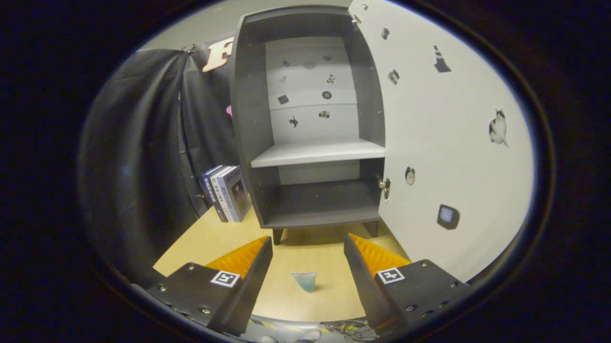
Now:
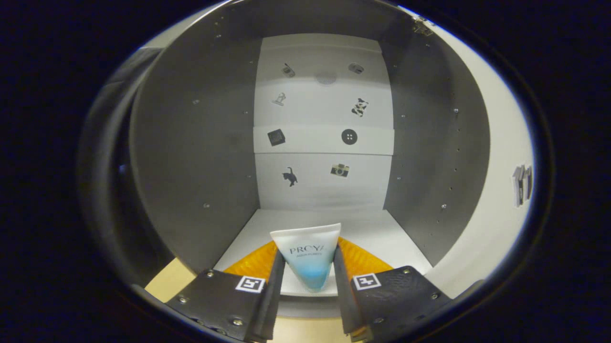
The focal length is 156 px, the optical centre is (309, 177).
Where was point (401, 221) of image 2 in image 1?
[368, 138]
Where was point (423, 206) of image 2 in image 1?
[372, 119]
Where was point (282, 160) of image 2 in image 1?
[287, 112]
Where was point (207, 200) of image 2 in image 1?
[254, 121]
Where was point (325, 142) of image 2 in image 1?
[313, 99]
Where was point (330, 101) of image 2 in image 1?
[313, 77]
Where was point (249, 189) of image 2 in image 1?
[269, 129]
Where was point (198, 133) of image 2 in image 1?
[250, 90]
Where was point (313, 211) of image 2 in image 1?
[311, 141]
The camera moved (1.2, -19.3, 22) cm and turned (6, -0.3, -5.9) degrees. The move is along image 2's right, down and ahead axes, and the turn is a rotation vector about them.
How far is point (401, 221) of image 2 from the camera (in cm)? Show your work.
In image 1: (368, 138)
Lens distortion: too large to triangulate
Estimated depth ≈ 28.7 cm
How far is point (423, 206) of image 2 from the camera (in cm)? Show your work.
In image 1: (372, 119)
Lens distortion: too large to triangulate
Estimated depth ≈ 21.4 cm
